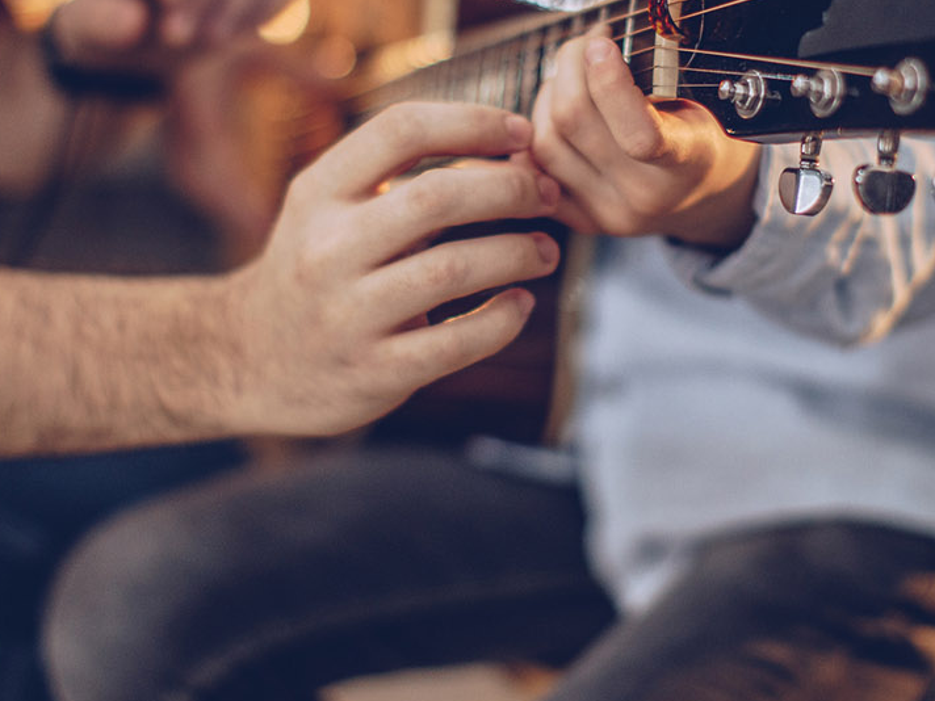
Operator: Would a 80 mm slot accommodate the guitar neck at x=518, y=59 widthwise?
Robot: Yes
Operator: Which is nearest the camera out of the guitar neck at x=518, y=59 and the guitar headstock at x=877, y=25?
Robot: The guitar headstock
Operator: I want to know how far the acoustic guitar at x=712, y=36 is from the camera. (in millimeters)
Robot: About 915 mm
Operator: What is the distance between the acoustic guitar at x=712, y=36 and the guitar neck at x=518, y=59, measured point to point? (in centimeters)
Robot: About 16.5 cm
